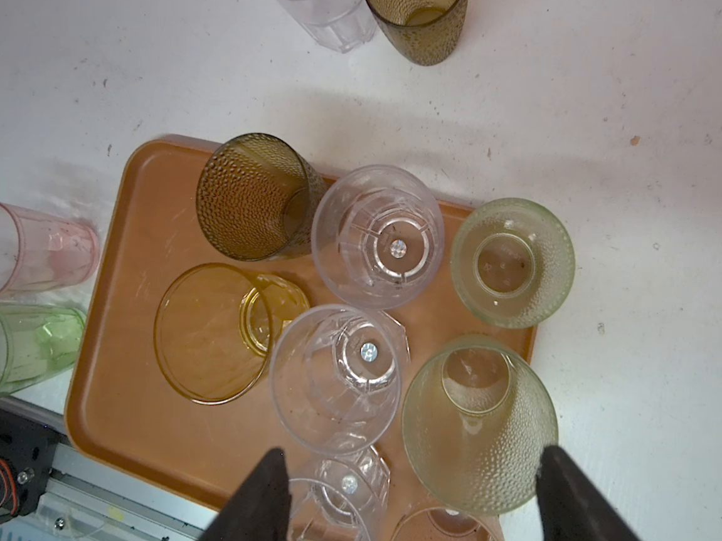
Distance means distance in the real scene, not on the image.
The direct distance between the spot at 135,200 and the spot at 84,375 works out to 155 mm.
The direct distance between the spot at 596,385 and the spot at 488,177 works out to 169 mm.
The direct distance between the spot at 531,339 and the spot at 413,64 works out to 231 mm.
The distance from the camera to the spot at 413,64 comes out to 344 mm.
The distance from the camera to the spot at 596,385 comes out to 303 mm.
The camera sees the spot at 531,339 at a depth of 306 mm.
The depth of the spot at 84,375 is 423 mm.
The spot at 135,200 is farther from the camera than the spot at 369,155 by 58 mm.
